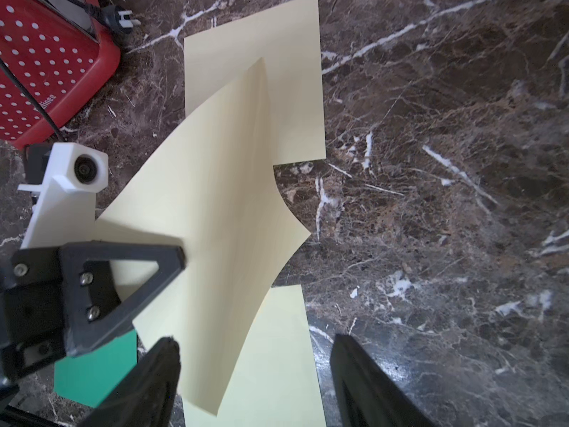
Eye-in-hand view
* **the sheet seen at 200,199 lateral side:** left
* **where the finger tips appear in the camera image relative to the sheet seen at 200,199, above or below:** below
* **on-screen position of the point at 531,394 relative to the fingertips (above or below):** below
